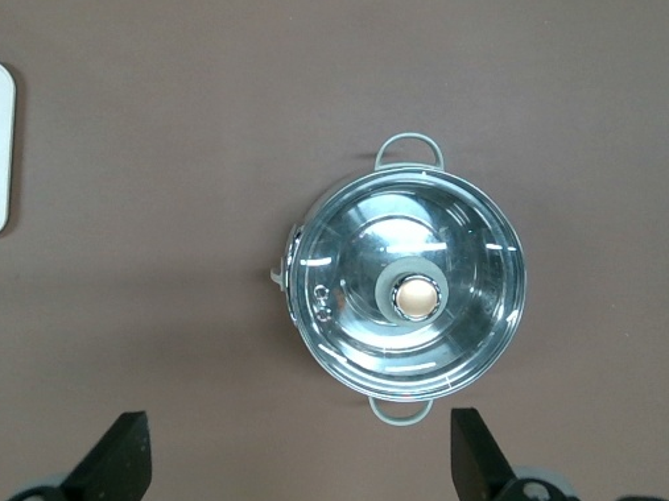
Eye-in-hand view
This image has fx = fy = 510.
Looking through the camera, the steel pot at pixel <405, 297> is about 18 inches away.
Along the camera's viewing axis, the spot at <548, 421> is 27 inches out.
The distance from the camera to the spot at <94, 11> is 24 inches.
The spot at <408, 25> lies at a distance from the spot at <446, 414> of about 20 inches.
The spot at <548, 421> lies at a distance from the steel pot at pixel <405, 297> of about 14 inches.
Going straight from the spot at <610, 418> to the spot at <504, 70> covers 19 inches.
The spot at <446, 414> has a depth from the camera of 26 inches.
